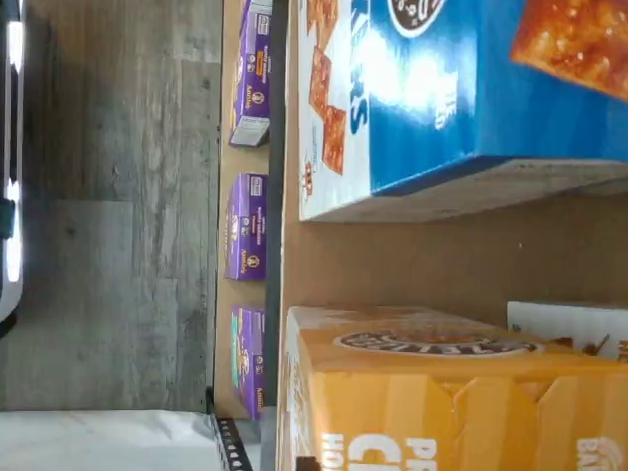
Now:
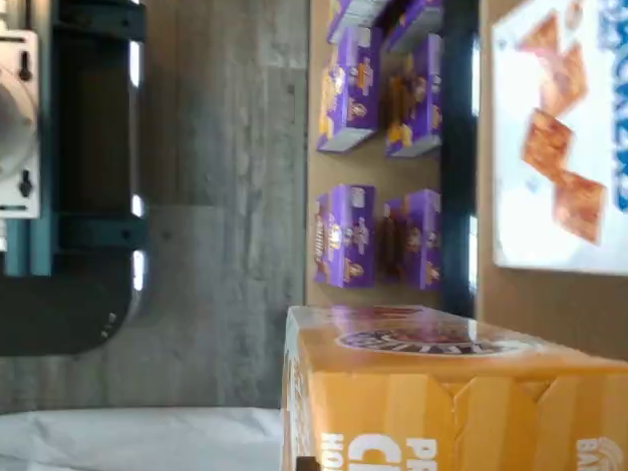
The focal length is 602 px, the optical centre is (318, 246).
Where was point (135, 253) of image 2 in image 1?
[9, 241]
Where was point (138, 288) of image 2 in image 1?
[13, 279]
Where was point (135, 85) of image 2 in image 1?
[14, 66]
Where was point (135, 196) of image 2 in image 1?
[14, 183]
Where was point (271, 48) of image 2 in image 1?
[185, 42]
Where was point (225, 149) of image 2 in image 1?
[135, 144]
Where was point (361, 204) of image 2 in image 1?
[259, 193]
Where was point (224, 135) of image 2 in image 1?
[134, 129]
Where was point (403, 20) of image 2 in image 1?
hidden
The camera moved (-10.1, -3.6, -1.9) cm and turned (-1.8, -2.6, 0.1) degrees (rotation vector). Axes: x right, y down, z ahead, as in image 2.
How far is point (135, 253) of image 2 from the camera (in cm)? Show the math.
Match in image 1: (9, 241)
Lens distortion: small
With the camera's turn undone = (9, 241) rotated by (1.8, 2.6, -0.1) degrees = (43, 223)
Disparity in x = 43 - 135 = -92 px
Pixels from centre = 43 - 318 = -275 px
Depth = (focal length * move right - pixels from centre * move ahead) / disparity = (602 * (-10.1) - (-275) * (-1.9)) / (-92) = (-6080.2 - 522.5) / (-92) = -6602.7 / (-92) = 71.8 cm
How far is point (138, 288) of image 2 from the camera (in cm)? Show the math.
Match in image 1: (13, 279)
Lens distortion: small
With the camera's turn undone = (13, 279) rotated by (1.8, 2.6, -0.1) degrees = (47, 260)
Disparity in x = 47 - 138 = -91 px
Pixels from centre = 47 - 318 = -271 px
Depth = (focal length * move right - pixels from centre * move ahead) / disparity = (602 * (-10.1) - (-271) * (-1.9)) / (-91) = (-6080.2 - 514.9) / (-91) = -6595.1 / (-91) = 72.5 cm
